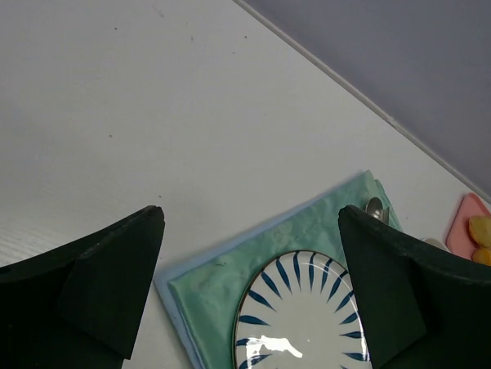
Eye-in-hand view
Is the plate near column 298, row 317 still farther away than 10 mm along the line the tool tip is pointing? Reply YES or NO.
YES
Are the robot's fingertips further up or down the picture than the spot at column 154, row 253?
up
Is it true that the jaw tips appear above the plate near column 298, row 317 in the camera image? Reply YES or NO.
YES
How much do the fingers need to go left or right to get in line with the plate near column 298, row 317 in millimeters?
right by 47 mm
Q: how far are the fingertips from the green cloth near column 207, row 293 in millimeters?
approximately 205 mm
